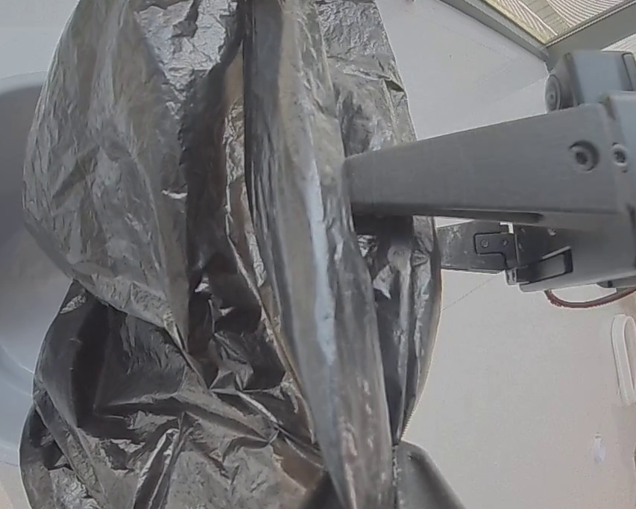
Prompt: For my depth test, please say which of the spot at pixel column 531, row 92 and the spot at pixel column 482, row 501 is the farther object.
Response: spot at pixel column 531, row 92

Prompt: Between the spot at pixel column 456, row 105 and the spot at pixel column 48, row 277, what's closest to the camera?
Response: spot at pixel column 48, row 277

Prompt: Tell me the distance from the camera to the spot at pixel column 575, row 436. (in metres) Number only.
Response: 1.023

